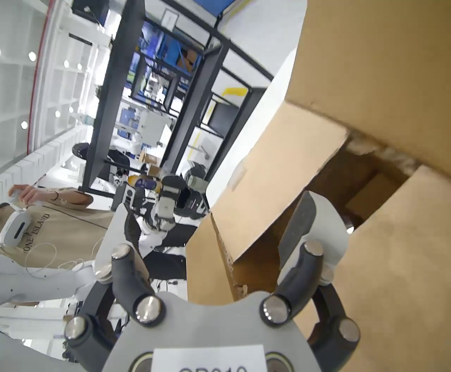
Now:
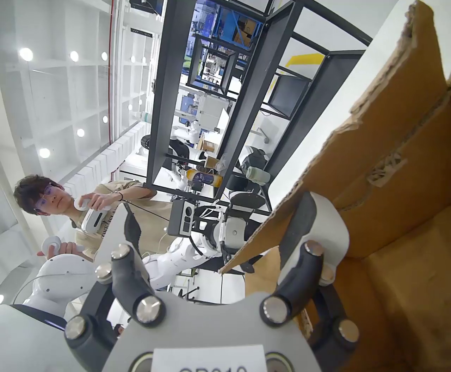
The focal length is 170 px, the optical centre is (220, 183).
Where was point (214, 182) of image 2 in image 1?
[156, 188]
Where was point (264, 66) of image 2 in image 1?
[200, 89]
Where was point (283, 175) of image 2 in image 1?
[216, 178]
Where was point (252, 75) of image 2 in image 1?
[191, 97]
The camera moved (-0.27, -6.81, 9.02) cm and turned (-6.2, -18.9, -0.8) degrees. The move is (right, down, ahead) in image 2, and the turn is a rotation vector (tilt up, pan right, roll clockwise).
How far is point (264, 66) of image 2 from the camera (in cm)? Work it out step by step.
Match in image 1: (200, 89)
Lens distortion: too large to triangulate
Estimated depth: about 53.2 cm
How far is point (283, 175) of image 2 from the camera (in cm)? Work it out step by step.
Match in image 1: (216, 178)
Lens distortion: small
With the camera's turn undone = (216, 178) rotated by (6.2, 18.9, 0.8) degrees = (274, 159)
Disparity in y = 159 - 175 = -16 px
Pixels from centre = 159 - 183 = -24 px
Depth = (focal length * move down - pixels from centre * move ahead) / disparity = (170 * (-6.81) - (-24) * 9.02) / (-16) = (-1157.7 - (-216.48)) / (-16) = -941.22 / (-16) = 58.8 cm
